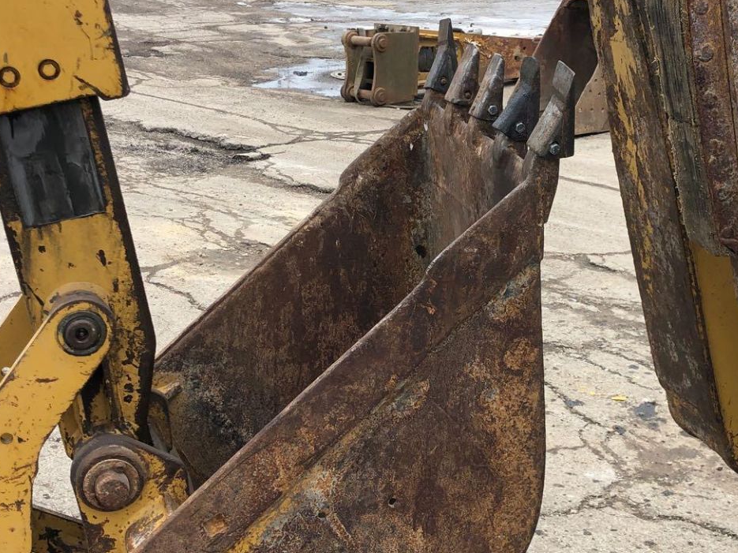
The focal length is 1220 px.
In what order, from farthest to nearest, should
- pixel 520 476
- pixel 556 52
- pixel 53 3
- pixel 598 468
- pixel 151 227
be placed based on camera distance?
1. pixel 151 227
2. pixel 598 468
3. pixel 556 52
4. pixel 520 476
5. pixel 53 3

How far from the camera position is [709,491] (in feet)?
11.6

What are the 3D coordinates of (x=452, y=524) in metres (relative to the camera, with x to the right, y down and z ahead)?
(0.13, 0.39, 1.94)

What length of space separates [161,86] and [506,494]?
8.51 meters

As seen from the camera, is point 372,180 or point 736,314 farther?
point 372,180

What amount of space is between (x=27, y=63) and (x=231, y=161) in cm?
586

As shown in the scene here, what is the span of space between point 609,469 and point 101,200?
89.1 inches

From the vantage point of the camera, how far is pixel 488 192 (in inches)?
89.7

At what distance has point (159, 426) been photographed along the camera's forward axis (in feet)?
7.11

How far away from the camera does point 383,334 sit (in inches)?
72.1

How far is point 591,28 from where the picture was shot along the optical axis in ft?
7.18

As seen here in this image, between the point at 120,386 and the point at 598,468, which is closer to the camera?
the point at 120,386

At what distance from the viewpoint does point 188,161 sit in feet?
24.4

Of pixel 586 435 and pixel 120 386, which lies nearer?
pixel 120 386

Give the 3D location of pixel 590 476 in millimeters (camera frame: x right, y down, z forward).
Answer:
(661, 599, 3611)

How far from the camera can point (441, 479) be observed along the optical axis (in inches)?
75.4

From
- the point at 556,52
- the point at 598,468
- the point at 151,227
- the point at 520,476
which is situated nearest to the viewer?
the point at 520,476

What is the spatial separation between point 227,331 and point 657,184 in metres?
1.03

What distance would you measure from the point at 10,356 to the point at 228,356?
0.53 m

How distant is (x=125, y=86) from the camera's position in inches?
71.0

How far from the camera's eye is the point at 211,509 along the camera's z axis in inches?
71.8

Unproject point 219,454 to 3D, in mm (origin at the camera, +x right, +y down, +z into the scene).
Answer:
(-305, 367, 2554)

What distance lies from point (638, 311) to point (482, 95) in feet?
9.16
